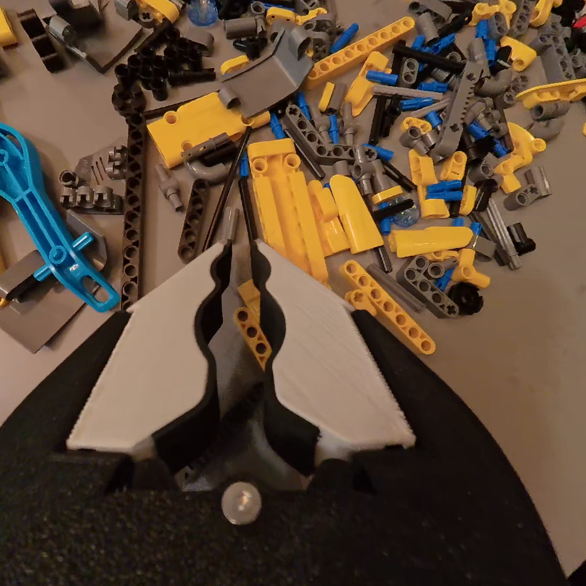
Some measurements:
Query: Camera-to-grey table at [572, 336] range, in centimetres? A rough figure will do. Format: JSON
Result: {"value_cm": 20}
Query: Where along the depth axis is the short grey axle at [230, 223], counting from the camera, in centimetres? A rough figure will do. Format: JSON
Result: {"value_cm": 16}
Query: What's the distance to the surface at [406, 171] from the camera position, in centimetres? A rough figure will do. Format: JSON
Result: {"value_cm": 19}
